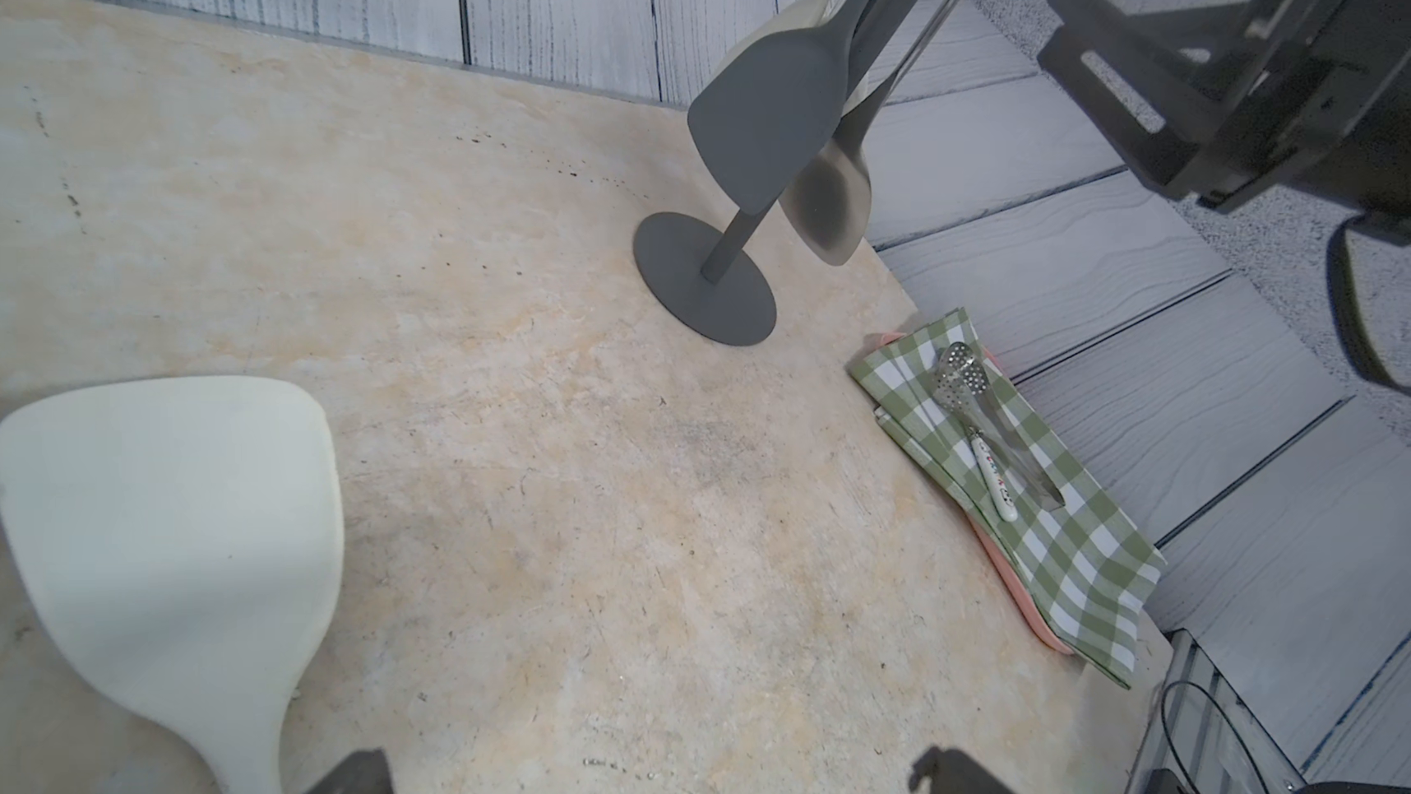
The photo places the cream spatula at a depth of twenty-one centimetres.
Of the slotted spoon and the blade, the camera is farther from the slotted spoon.
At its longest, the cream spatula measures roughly thirteen centimetres.
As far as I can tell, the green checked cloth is fifty-one centimetres from the camera.
